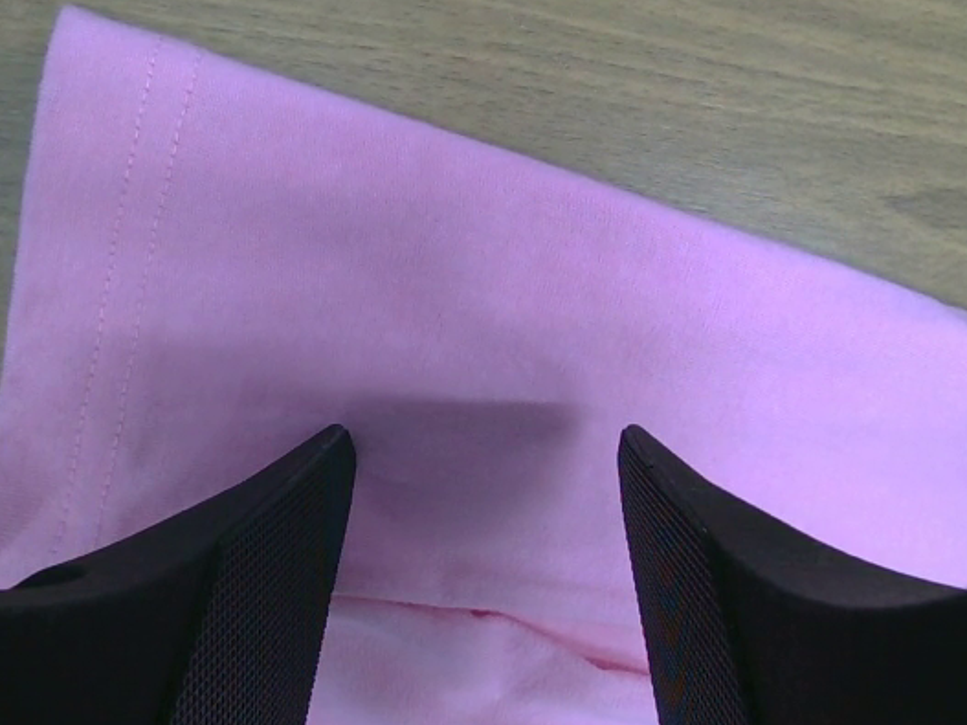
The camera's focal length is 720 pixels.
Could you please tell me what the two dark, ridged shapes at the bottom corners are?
Gripper fingers
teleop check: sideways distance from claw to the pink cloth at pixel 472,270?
It's 2 mm to the left.
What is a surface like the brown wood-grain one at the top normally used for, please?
It looks like a tabletop or floor, which is normally used to support things placed on it.
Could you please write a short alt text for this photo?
A robot gripper's two dark fingers are poised over a pink cloth on a wood-grain surface.
